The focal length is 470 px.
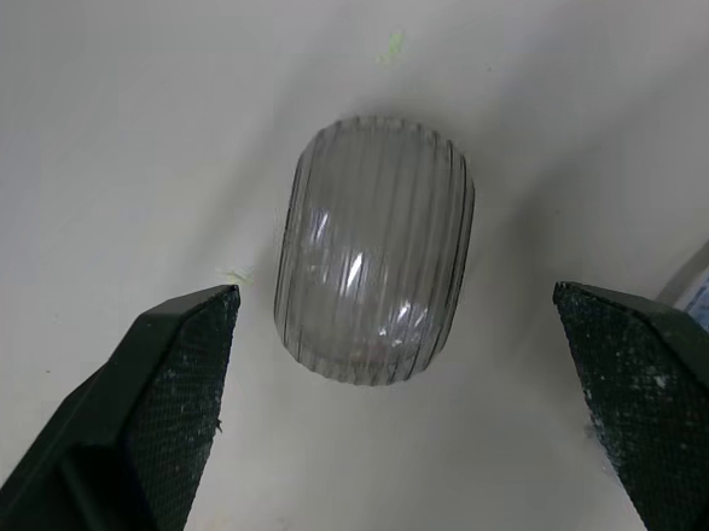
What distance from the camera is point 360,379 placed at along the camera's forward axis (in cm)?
10.0

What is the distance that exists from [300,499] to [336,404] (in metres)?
0.028

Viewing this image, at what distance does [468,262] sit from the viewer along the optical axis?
116 mm

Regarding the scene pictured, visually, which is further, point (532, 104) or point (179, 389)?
point (532, 104)

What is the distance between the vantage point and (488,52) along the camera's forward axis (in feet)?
0.385

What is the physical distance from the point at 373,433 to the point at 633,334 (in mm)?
65

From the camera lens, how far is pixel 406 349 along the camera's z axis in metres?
0.098

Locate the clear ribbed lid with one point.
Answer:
(373, 254)

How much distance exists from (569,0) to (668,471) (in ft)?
0.348

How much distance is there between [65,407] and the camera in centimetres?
6.0

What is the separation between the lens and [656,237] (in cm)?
11.3

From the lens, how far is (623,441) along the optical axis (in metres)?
0.077

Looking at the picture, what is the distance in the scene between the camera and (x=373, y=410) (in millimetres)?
115

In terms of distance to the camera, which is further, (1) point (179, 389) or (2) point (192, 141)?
(2) point (192, 141)

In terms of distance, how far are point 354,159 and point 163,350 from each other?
0.051m

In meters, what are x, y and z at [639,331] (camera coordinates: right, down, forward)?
(0.044, 0.010, 0.073)

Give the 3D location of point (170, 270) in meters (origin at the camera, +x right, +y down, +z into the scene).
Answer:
(-0.049, 0.001, 0.125)

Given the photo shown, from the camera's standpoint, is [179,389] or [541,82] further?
[541,82]
